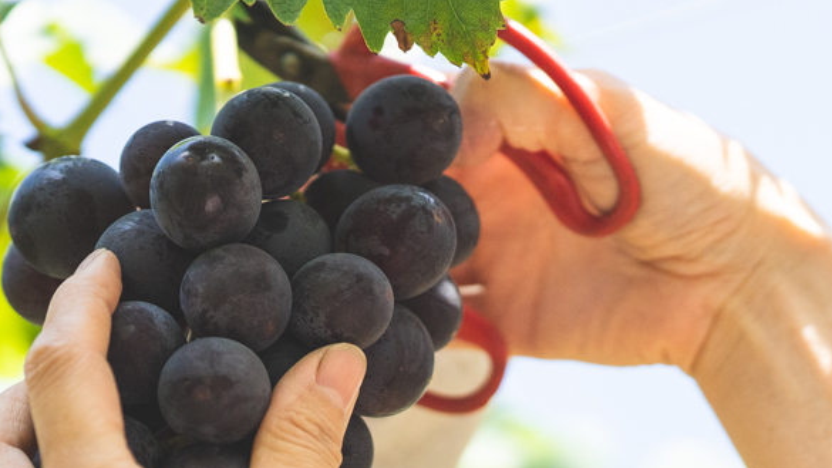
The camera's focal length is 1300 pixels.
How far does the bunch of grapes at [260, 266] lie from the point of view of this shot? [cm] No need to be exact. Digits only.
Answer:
27
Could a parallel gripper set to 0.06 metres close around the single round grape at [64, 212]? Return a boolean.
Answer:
True
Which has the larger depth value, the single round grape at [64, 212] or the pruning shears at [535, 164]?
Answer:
pruning shears
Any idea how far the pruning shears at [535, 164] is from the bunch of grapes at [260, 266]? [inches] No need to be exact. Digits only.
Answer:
4
